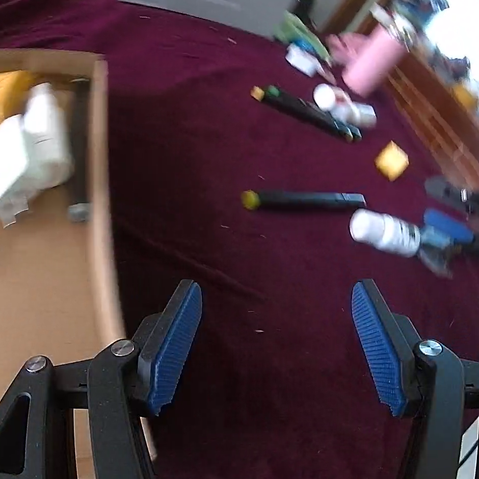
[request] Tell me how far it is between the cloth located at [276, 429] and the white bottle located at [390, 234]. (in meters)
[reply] 0.206 meters.
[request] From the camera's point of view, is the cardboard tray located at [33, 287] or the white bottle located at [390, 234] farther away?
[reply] The white bottle.
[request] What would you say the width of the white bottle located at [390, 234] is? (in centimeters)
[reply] 3.4 centimeters.
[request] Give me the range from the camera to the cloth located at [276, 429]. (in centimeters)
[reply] 15.6 centimeters.
